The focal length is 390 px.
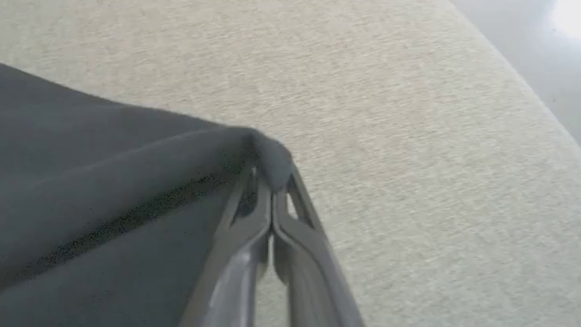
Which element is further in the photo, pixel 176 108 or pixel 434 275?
pixel 176 108

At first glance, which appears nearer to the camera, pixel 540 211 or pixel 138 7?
pixel 540 211

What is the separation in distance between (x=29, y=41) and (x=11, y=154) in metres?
0.10

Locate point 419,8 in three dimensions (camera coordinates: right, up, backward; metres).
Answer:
(0.097, 0.116, -0.289)

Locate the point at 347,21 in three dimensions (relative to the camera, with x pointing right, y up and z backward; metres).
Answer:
(0.041, 0.101, -0.271)

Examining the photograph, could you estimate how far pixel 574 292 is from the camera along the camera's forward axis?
0.614 feet

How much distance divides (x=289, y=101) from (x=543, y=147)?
14.7 cm

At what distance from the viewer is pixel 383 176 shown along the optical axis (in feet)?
0.68

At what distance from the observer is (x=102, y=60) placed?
9.02 inches

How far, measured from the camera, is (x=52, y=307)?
15.6 centimetres

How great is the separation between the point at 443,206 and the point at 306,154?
0.237 ft

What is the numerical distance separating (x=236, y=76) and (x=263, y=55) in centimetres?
2.7

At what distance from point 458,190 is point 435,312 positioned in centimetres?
6.4

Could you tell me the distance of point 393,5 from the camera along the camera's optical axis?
0.29 metres

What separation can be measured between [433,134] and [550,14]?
2.800 feet

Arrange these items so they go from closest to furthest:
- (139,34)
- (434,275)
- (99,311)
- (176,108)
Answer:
(99,311)
(434,275)
(176,108)
(139,34)

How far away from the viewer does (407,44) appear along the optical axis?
0.26m

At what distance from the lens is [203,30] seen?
0.25 m

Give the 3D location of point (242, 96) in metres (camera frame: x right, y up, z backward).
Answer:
(-0.028, 0.039, -0.223)

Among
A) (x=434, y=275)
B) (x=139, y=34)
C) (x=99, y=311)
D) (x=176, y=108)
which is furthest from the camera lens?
(x=139, y=34)

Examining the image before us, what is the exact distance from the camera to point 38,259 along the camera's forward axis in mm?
162

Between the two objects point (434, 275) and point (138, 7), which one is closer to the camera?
point (434, 275)

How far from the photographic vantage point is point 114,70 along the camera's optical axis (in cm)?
22.5
